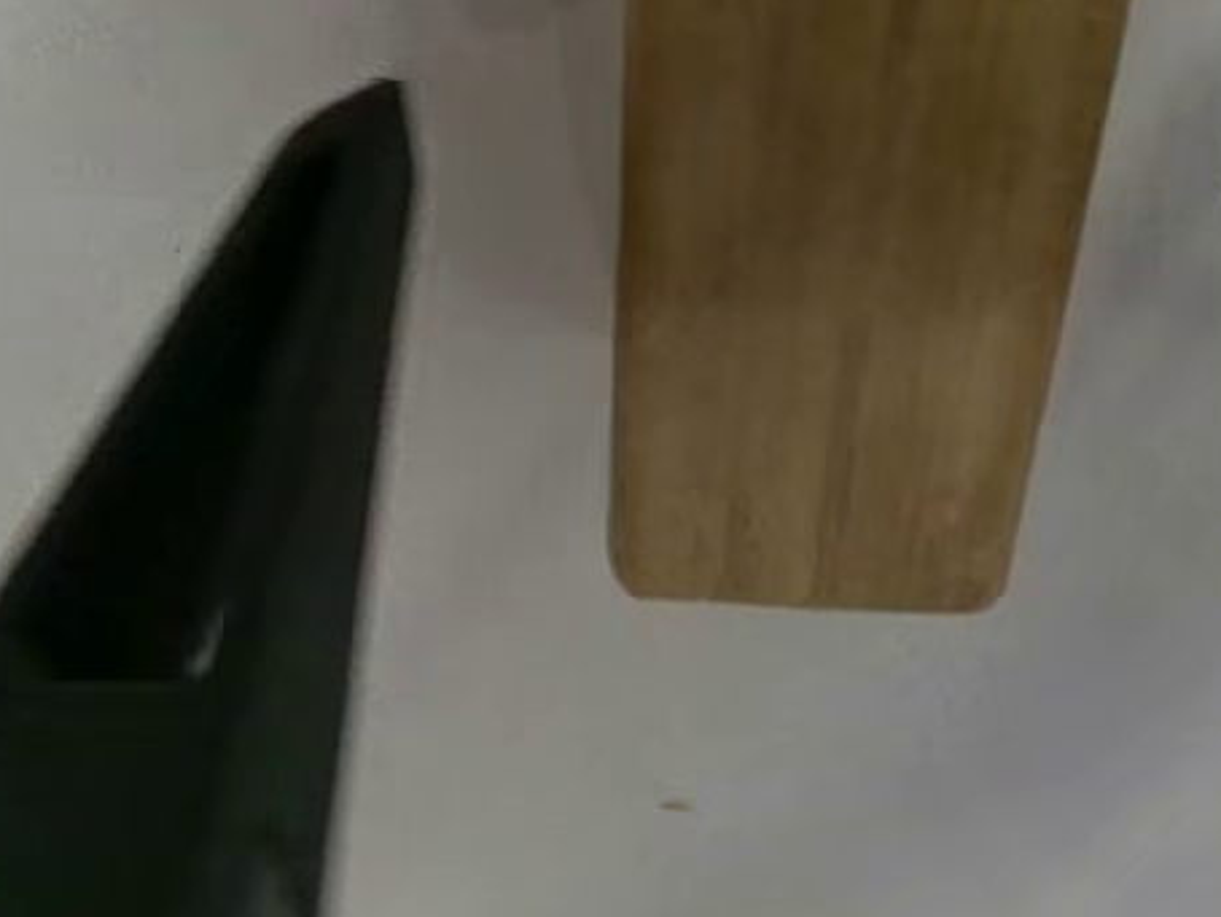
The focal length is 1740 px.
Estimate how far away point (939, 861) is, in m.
0.191
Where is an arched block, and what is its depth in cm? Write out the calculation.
Pixel: (872, 135)
Edges: (622, 132), (1097, 152)
Apparent size = √((1097 − 622)² + (152 − 132)²) = 475 px
Real size ≈ 2.9 cm
Distance = focal length × real size ÷ apparent size = 1740 × 2.9 ÷ 475 = 10.6 cm
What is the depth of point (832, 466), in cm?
11.9
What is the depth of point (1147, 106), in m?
0.138
